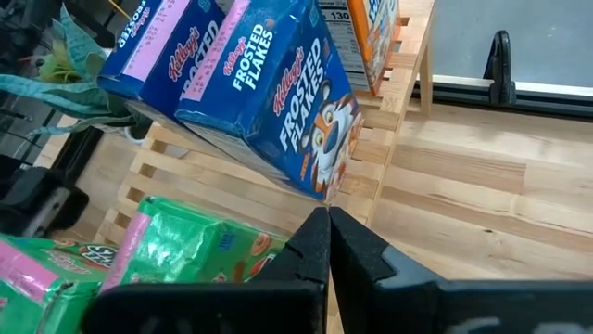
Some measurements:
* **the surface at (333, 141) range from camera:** 19 cm
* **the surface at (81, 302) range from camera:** 12 cm
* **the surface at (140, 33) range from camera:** 16 cm
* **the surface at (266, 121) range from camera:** 12 cm
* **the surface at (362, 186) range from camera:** 22 cm
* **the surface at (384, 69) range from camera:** 24 cm
